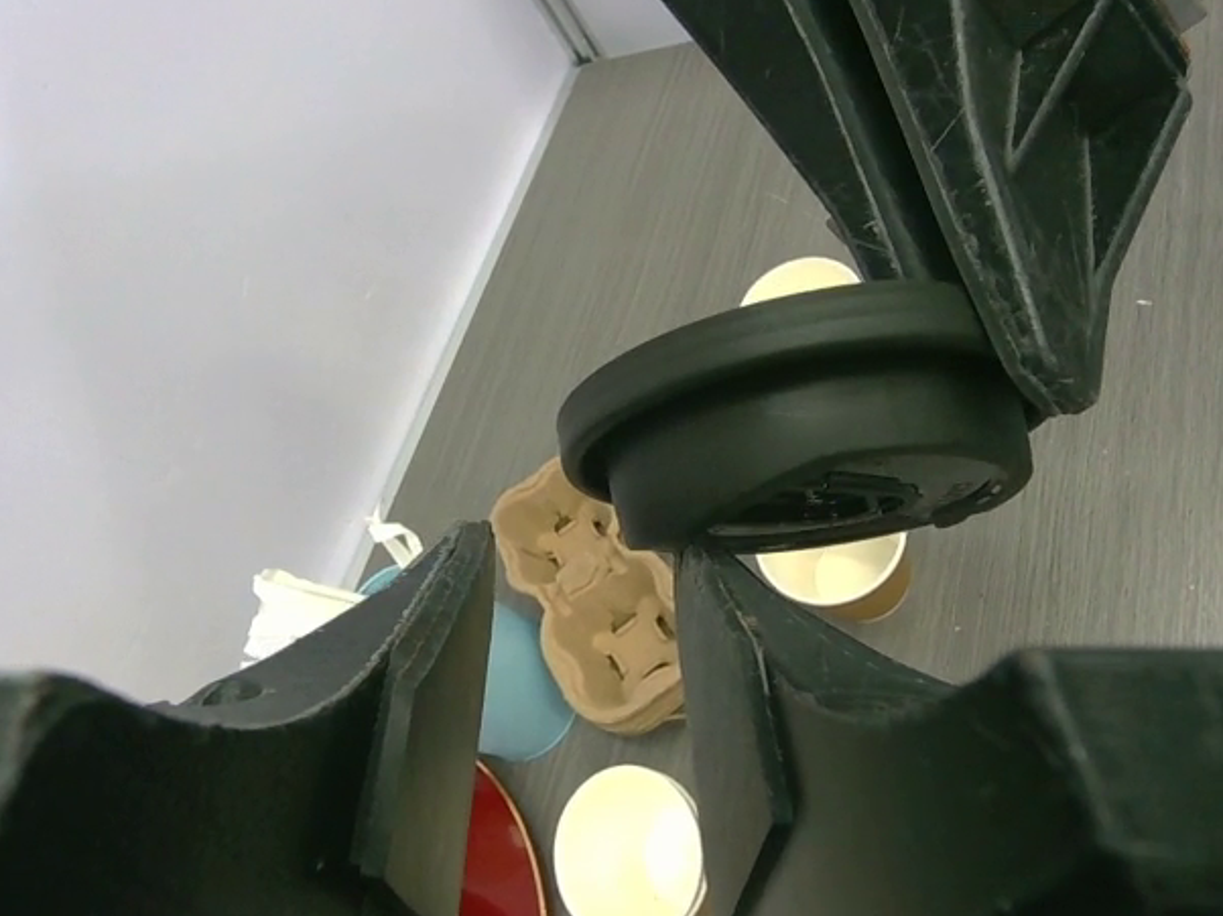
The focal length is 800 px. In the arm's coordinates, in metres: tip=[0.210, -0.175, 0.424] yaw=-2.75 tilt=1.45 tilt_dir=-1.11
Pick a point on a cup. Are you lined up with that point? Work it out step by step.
Cup: at (626, 849)
Where the gripper would land, going straight down: (954, 799)
Gap right in the picture ≈ -0.156 m
Gap up in the picture ≈ -0.024 m
Picture right, in the arm's axes = (cos(yaw), sin(yaw)) = (cos(-2.75), sin(-2.75)) = (-0.924, -0.382)
Picture up, in the arm's axes = (-sin(yaw), cos(yaw)) = (0.382, -0.924)
Move = gap right × picture right + gap up × picture up = -0.156 × (-0.924, -0.382) + (-0.024) × (0.382, -0.924) = (0.135, 0.082) m
New position = tip + move = (0.210, -0.175) + (0.135, 0.082) = (0.345, -0.093) m
Distance to move = √(0.135² + 0.082²) = 0.158 m
Lined up (within 0.02 m)? 0.158 ≥ 0.02, so no
